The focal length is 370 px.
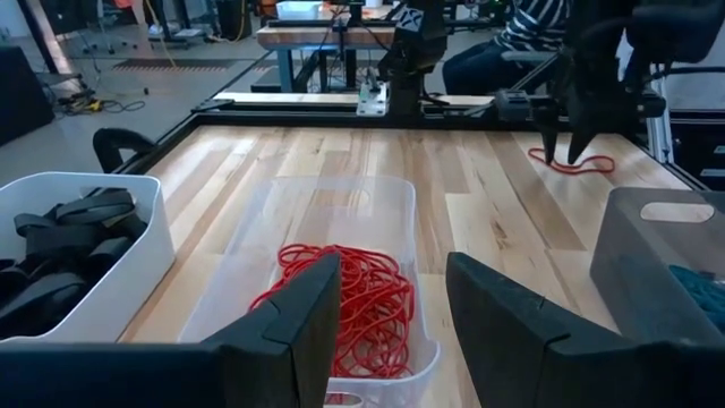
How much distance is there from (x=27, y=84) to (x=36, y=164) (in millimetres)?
991

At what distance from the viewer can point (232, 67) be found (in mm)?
4432

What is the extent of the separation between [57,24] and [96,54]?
27.84 inches

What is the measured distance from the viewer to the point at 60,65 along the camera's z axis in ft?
13.18

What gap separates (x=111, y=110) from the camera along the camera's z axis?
3.33 meters

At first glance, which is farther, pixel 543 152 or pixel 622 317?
pixel 543 152

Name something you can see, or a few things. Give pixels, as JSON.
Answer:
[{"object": "red rubber band", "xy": [590, 168]}]

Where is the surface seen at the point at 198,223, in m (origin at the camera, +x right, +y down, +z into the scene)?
(-0.187, 0.018, 0.411)

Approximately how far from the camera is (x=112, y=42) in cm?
486.9

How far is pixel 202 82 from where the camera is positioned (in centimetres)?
396.6

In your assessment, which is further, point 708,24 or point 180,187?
point 180,187

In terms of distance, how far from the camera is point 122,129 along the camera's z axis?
518 millimetres

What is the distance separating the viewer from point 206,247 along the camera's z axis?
37.7 centimetres

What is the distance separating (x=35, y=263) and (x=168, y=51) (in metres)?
5.83

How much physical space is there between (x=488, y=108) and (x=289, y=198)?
368mm

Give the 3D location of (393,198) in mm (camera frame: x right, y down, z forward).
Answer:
(35, -10, 451)

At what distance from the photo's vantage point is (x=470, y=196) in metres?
0.45

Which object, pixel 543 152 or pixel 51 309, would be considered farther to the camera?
pixel 543 152
